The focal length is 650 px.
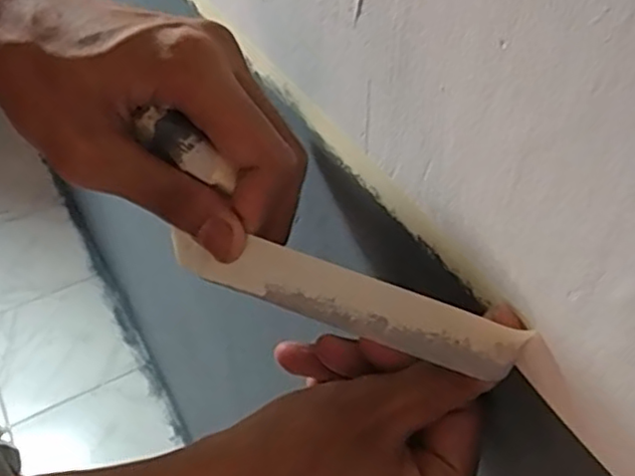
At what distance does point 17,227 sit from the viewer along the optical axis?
1691 mm

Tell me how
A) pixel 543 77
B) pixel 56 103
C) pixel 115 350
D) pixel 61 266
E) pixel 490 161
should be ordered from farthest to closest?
pixel 61 266 → pixel 115 350 → pixel 56 103 → pixel 490 161 → pixel 543 77

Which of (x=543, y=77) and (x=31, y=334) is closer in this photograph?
(x=543, y=77)

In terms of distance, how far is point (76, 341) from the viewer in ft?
4.72

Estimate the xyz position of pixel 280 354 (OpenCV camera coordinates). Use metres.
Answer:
(-0.015, 0.048, 0.262)

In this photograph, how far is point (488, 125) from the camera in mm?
192

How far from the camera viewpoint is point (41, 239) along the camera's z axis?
5.482 ft

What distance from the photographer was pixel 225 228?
0.771ft

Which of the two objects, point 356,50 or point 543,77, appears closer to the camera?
point 543,77

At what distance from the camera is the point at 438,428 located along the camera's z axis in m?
0.23

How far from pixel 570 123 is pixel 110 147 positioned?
0.15 metres

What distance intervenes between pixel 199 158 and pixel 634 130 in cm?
14.5

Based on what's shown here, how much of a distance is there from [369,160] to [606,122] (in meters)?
0.12

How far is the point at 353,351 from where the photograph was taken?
0.829 feet

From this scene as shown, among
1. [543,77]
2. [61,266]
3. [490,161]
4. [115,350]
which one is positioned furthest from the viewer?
[61,266]

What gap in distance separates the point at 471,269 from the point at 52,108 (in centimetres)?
15.7

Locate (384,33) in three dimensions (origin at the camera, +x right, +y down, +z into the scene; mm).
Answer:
(23, -70, 221)

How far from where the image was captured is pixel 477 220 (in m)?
0.21

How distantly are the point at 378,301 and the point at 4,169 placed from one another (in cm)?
187.6

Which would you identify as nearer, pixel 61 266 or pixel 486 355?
pixel 486 355

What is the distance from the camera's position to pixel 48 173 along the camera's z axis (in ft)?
6.10

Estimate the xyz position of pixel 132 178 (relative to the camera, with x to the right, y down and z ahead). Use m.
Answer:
(-0.068, -0.022, 0.236)
